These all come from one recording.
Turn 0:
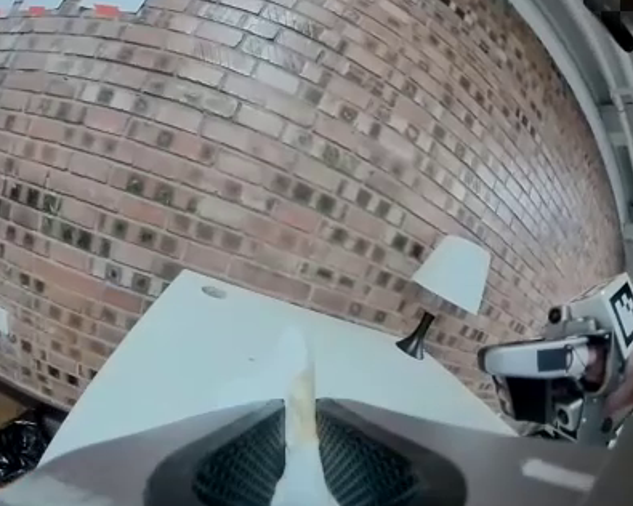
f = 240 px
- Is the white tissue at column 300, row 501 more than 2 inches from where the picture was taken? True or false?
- True.
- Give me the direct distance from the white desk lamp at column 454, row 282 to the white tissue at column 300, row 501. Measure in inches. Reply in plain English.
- 23.7 inches or so.
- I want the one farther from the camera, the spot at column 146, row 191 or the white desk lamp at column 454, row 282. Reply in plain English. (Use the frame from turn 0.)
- Farther: the white desk lamp at column 454, row 282
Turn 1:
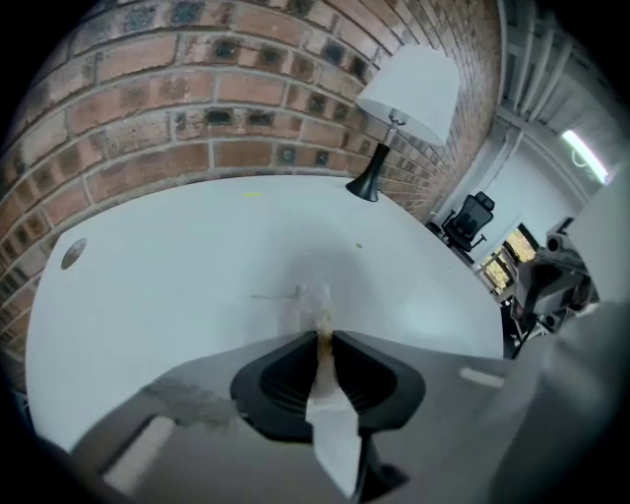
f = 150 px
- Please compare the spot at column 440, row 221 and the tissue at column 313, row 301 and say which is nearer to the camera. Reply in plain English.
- The closer one is the tissue at column 313, row 301.
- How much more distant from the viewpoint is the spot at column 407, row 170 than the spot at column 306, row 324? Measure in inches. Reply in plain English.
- By about 19.7 inches.
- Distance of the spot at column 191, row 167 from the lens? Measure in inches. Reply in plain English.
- Maybe 7.5 inches.
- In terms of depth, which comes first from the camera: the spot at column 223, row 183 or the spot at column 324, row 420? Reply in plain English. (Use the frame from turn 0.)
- the spot at column 324, row 420
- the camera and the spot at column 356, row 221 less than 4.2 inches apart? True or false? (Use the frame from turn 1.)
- False.
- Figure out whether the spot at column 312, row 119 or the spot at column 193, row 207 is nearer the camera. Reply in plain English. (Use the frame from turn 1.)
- Should be the spot at column 193, row 207.
